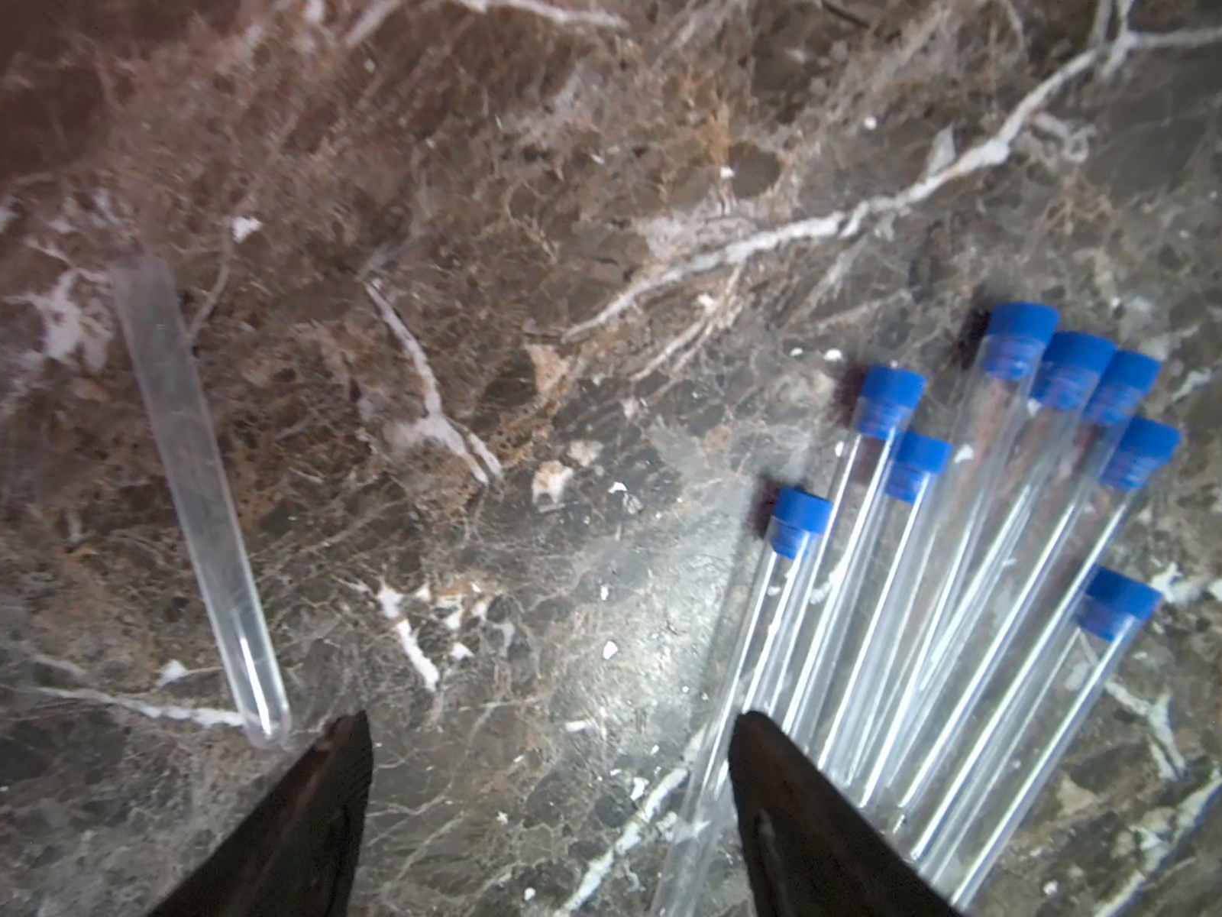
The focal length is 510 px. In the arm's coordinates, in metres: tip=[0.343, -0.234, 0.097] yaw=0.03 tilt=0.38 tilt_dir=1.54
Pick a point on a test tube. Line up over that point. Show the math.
Test tube: pixel (146, 294)
Going straight down, the gripper lands at: (539, 581)
Gap right in the image ≈ -0.123 m
Gap up in the image ≈ 0.089 m
Image right, in the arm's axes = (cos(yaw), sin(yaw)) = (cos(0.03), sin(0.03)) = (1.000, 0.030)
Image up, in the arm's axes = (-sin(yaw), cos(yaw)) = (-0.030, 1.000)
Move = gap right × image right + gap up × image up = -0.123 × (1.000, 0.030) + 0.089 × (-0.030, 1.000) = (-0.126, 0.085) m
Goal = tip + move = (0.343, -0.234) + (-0.126, 0.085) = (0.217, -0.149) m
Length of the move = √((-0.126)² + 0.085²) = 0.152 m
Lined up before moving (within 0.02 m)? 0.152 ≥ 0.02, so no
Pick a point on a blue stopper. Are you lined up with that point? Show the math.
Blue stopper: pixel (889, 387)
Going straight down, the gripper lands at: (539, 581)
Gap right in the image ≈ 0.107 m
Gap up in the image ≈ 0.061 m
Image right, in the arm's axes = (cos(yaw), sin(yaw)) = (cos(0.03), sin(0.03)) = (1.000, 0.030)
Image up, in the arm's axes = (-sin(yaw), cos(yaw)) = (-0.030, 1.000)
Move = gap right × image right + gap up × image up = 0.107 × (1.000, 0.030) + 0.061 × (-0.030, 1.000) = (0.105, 0.064) m
Goal = tip + move = (0.343, -0.234) + (0.105, 0.064) = (0.448, -0.170) m
Length of the move = √(0.105² + 0.064²) = 0.123 m
Lined up (within 0.02 m)? 0.123 ≥ 0.02, so no
